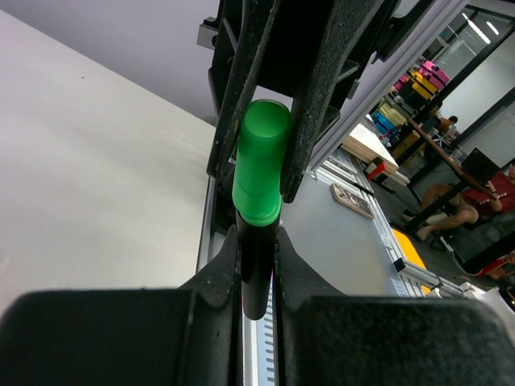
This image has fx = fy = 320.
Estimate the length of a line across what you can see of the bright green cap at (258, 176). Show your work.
Actual size ≈ 4.1 cm
Endpoints: (253, 224), (268, 101)
Apparent size = √((268 - 253)² + (224 - 101)²) = 124 px
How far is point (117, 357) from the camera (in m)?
0.031
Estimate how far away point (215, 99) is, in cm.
13.3
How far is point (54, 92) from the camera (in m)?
0.510
